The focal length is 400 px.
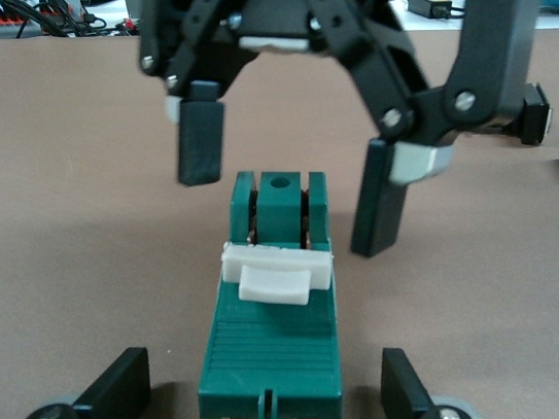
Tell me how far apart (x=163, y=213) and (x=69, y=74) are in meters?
0.352

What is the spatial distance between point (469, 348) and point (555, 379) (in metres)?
0.031

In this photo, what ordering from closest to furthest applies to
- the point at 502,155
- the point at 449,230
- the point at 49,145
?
the point at 449,230 → the point at 502,155 → the point at 49,145

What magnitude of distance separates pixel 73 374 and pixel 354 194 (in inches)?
7.22

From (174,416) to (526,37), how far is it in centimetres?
16.4

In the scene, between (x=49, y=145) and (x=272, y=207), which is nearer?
(x=272, y=207)

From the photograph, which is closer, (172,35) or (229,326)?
(229,326)

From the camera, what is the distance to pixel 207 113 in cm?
18.7

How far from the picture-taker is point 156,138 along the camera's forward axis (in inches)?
13.29

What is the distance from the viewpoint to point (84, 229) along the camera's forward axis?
9.30 inches

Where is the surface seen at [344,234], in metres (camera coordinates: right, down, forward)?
(0.037, 0.014, 0.226)

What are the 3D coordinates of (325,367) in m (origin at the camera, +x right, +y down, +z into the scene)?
(0.014, 0.049, 0.122)

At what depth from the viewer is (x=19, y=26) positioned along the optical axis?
2.341ft

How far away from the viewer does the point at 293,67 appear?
502 millimetres

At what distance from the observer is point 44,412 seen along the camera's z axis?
105 mm

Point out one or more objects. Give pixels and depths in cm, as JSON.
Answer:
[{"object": "load switch", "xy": [271, 335], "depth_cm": 13.2}]

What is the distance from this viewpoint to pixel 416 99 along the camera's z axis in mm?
123

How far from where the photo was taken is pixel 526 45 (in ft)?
0.356
